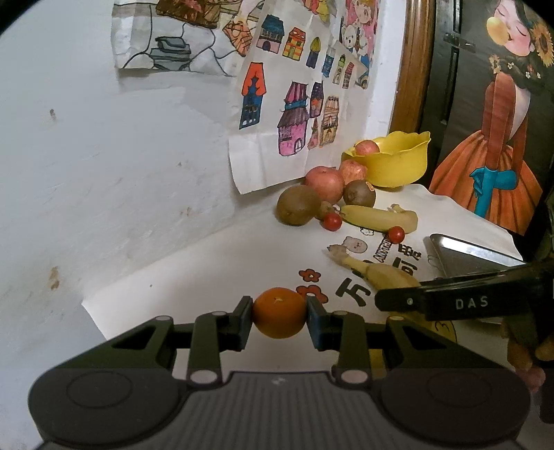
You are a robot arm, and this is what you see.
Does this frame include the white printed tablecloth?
Yes
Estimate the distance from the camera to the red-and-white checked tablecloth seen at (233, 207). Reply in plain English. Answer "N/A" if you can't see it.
N/A
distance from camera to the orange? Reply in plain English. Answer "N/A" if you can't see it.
Around 134 millimetres.
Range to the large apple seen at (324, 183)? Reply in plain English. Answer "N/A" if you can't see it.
I'd estimate 394 millimetres.
